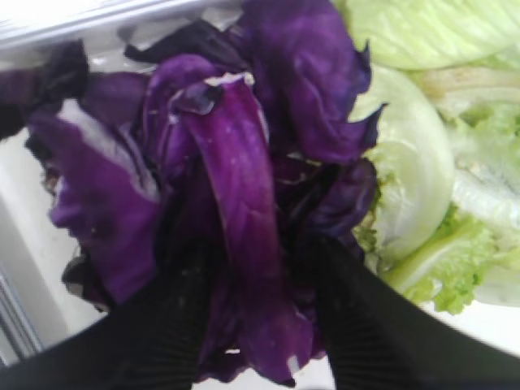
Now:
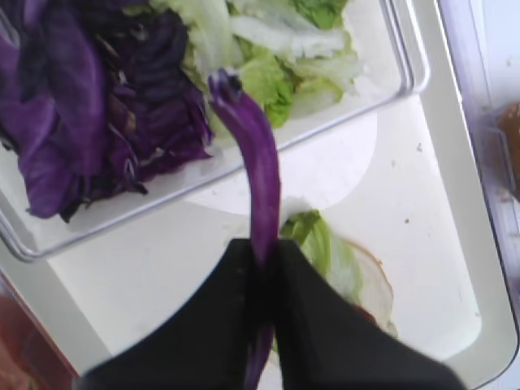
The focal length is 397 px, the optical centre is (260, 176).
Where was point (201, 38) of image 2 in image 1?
[398, 199]
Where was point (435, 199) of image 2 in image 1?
out of view
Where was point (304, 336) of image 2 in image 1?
on the gripper
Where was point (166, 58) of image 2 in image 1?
[342, 222]
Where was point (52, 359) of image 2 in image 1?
out of view
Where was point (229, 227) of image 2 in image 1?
out of view
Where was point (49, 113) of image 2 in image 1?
hidden
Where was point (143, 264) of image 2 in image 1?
out of view
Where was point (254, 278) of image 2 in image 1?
on the gripper
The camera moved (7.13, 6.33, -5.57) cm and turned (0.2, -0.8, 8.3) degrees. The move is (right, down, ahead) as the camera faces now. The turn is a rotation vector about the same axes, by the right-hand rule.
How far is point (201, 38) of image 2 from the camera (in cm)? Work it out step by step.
In image 1: (398, 199)
Lens distortion: small
Without the rotation = (398, 199) rotated by (-0.2, 0.8, -8.3) degrees = (406, 180)
Disparity in x = 406 - 201 = 205 px
Pixels from centre = 406 - 260 = 146 px
Depth = (focal length * move right - pixels from centre * move ahead) / disparity = (397 * 7.13 - 146 * (-5.57)) / 205 = (2830.61 - (-813.22)) / 205 = 3643.83 / 205 = 17.8 cm
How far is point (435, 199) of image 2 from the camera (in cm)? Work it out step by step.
In image 1: out of view, so can't triangulate
Depth by eye ~ 25.8 cm
